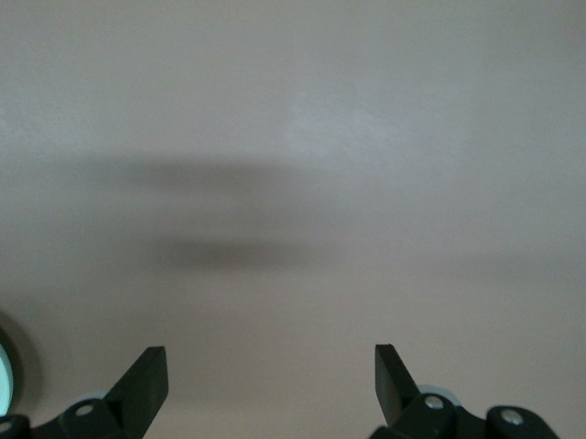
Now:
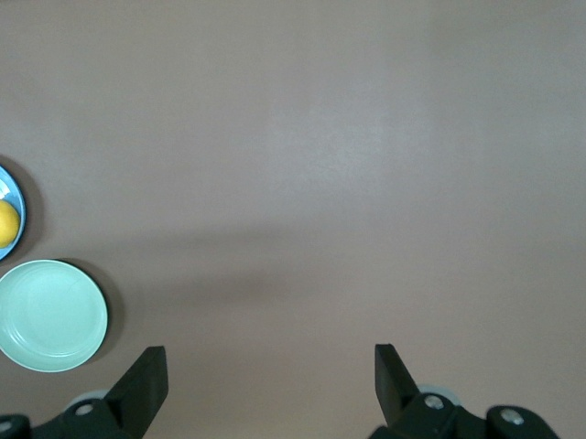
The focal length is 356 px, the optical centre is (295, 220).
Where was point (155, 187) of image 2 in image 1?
[96, 211]
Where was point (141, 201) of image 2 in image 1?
[74, 228]
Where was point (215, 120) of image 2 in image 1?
[200, 118]
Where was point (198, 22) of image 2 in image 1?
out of view
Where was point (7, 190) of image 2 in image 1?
out of view
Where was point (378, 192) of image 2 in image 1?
[434, 259]
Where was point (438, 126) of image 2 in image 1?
[542, 173]
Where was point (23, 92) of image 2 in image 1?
out of view
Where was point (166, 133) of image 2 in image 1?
[119, 129]
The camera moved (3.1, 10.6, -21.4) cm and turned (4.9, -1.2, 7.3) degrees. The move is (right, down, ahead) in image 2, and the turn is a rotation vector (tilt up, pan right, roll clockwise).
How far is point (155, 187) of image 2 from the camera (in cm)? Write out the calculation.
Match in image 1: (96, 211)
Lens distortion: small
With the camera's turn undone = (96, 211) rotated by (-4.9, 1.2, -7.3) degrees = (107, 266)
Parallax in y = 266 − 187 = 79 px
Pixels from centre = 266 − 220 = 46 px
Depth = (focal length × move down − pixels from centre × move ahead) / parallax = (356 × 10.6 − 46 × (-21.4)) / 79 = (3773.6 − (-984.4)) / 79 = 4758 / 79 = 60.2 cm
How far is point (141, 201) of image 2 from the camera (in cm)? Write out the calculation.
Match in image 1: (74, 228)
Lens distortion: small
With the camera's turn undone = (74, 228) rotated by (-4.9, 1.2, -7.3) degrees = (87, 286)
Parallax in y = 286 − 201 = 85 px
Pixels from centre = 286 − 220 = 66 px
Depth = (focal length × move down − pixels from centre × move ahead) / parallax = (356 × 10.6 − 66 × (-21.4)) / 85 = (3773.6 − (-1412.4)) / 85 = 5186 / 85 = 61.0 cm
